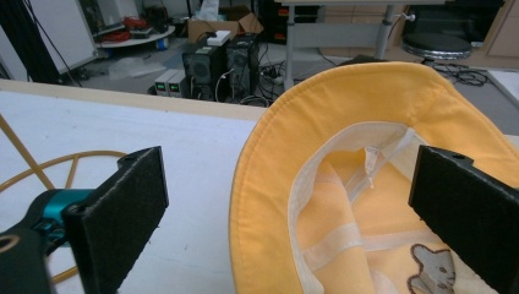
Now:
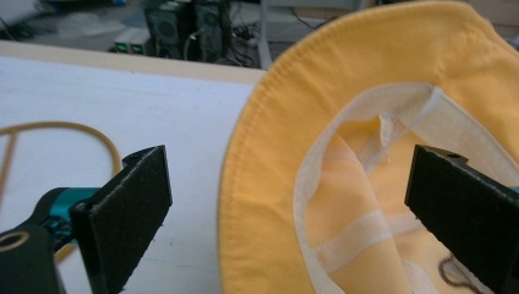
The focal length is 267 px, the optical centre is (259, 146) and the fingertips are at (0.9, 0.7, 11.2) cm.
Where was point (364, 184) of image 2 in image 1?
[344, 201]
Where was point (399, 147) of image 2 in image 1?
[380, 176]
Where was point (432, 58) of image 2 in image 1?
[405, 104]
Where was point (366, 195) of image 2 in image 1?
[346, 210]
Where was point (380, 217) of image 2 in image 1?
[354, 228]
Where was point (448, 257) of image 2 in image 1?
[417, 274]
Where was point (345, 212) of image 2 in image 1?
[328, 223]
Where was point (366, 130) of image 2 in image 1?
[353, 163]
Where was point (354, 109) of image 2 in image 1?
[342, 139]
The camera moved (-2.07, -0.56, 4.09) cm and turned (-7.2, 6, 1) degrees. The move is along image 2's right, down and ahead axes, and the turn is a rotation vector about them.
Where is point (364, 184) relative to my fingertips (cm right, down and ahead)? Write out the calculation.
Same point in image 1: (344, 201)
Lens distortion: small
Corrected for the turn = (344, 201) rotated by (7.2, -6, -1) degrees = (314, 165)
Disparity in x = 314 − 364 = -50 px
Pixels from centre = 314 − 259 = 55 px
Depth = (focal length × move right − pixels from centre × move ahead) ÷ disparity = (267 × (-2.07) − 55 × 4.09) ÷ (-50) = (-552.69 − 224.95) ÷ (-50) = -777.64 ÷ (-50) = 15.6 cm
Right of the camera = (x − centre x) × depth ÷ focal length = (364 − 259) × 15.6 ÷ 267 = 6.1 cm
Down from the camera = (y − centre y) × depth ÷ focal length = (184 − 146) × 15.6 ÷ 267 = 2.2 cm
From the fingertips = (right, down, depth) − fingertips = (6.1, 2.2, 15.6) − (0.9, 0.7, 11.2) = (5.2, 1.5, 4.4) cm
Between the fingers? no
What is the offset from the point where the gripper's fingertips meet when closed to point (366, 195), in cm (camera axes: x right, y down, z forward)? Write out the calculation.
Same point in image 1: (346, 210)
Lens distortion: small
Corrected for the turn = (346, 210) rotated by (7.2, -6, -1) degrees = (315, 173)
Disparity in x = 315 − 366 = -51 px
Pixels from centre = 315 − 259 = 56 px
Depth = (focal length × move right − pixels from centre × move ahead) ÷ disparity = (267 × (-2.07) − 56 × 4.09) ÷ (-51) = (-552.69 − 229.04) ÷ (-51) = -781.73 ÷ (-51) = 15.3 cm
Right of the camera = (x − centre x) × depth ÷ focal length = (366 − 259) × 15.3 ÷ 267 = 6.1 cm
Down from the camera = (y − centre y) × depth ÷ focal length = (195 − 146) × 15.3 ÷ 267 = 2.8 cm
From the fingertips = (right, down, depth) − fingertips = (6.1, 2.8, 15.3) − (0.9, 0.7, 11.2) = (5.2, 2.1, 4.1) cm
Between the fingers? no
